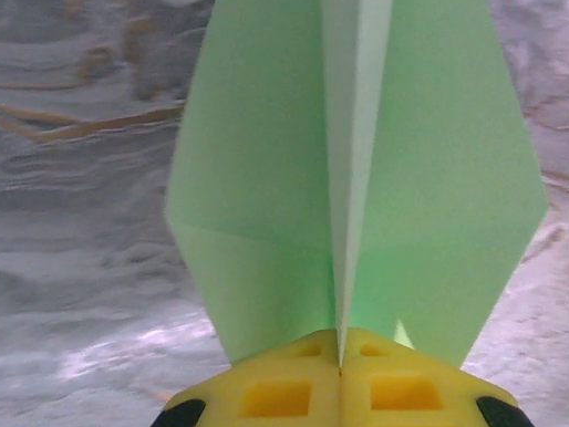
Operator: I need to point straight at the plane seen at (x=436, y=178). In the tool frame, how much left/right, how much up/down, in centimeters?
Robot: right 2.2 centimeters and up 3.2 centimeters
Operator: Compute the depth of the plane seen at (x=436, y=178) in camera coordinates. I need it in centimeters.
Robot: 9.7 centimeters
